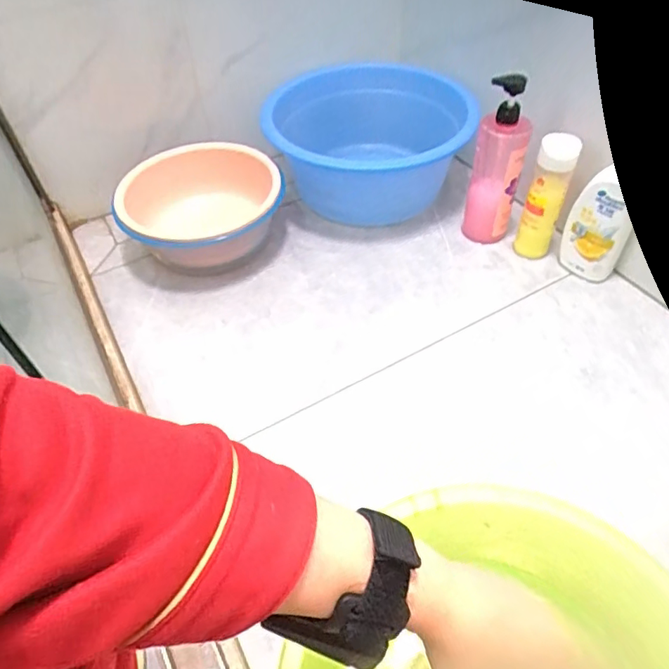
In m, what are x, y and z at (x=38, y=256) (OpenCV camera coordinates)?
(-0.560, -0.148, 1.011)

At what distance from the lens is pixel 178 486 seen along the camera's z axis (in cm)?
20.4

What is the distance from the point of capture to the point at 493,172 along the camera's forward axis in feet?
2.879

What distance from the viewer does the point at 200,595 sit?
0.206 meters

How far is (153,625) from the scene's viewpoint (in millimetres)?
205

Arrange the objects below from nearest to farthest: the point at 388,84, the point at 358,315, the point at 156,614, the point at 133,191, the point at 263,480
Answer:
the point at 156,614 < the point at 263,480 < the point at 358,315 < the point at 133,191 < the point at 388,84

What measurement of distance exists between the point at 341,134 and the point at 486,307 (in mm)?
540

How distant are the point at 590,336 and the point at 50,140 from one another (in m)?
0.957

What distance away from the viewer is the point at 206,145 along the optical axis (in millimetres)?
995

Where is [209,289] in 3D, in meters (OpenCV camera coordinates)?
(-0.217, -0.077, 0.928)

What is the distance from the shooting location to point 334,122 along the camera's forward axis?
1.105 meters

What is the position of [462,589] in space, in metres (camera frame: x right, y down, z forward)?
(0.066, 0.131, 0.276)

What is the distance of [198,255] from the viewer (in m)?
0.936

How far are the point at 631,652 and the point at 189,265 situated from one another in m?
0.799

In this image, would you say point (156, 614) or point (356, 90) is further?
point (356, 90)

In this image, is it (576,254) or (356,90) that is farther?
(356,90)

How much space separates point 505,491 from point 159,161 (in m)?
0.808

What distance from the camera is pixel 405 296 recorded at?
0.878 m

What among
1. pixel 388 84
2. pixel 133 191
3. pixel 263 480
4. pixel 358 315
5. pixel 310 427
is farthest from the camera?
pixel 388 84

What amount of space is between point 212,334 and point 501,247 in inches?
20.59

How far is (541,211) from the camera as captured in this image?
0.851 meters

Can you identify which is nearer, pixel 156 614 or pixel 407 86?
pixel 156 614
